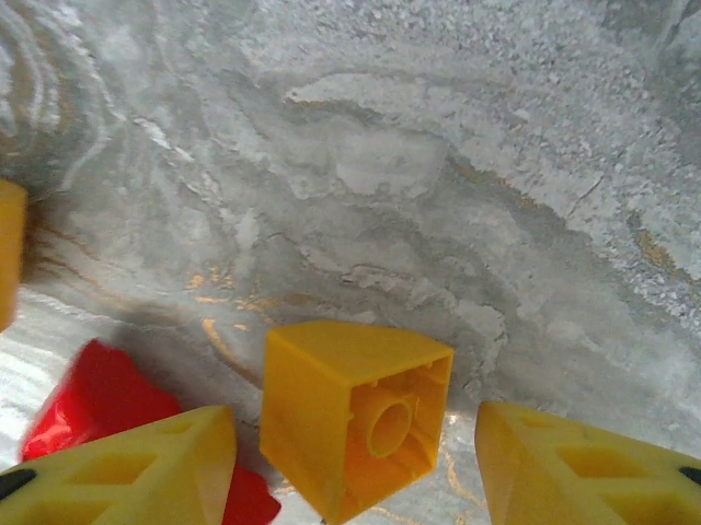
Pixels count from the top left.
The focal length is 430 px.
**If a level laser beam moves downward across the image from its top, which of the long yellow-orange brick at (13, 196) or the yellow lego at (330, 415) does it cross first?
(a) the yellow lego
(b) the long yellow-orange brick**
b

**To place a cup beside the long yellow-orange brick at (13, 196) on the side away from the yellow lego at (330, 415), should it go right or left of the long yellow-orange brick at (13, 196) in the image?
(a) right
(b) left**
b

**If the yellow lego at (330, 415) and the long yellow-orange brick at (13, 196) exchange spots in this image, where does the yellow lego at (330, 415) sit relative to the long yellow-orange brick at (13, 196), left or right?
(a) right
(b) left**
b

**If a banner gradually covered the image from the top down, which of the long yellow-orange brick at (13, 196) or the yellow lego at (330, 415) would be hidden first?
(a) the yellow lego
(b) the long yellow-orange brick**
b

